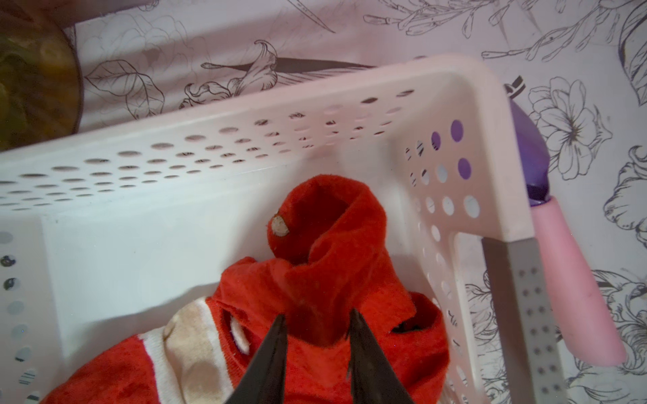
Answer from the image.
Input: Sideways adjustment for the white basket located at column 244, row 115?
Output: Left: 2.9 cm
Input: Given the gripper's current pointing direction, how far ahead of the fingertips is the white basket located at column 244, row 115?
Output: 2.8 cm
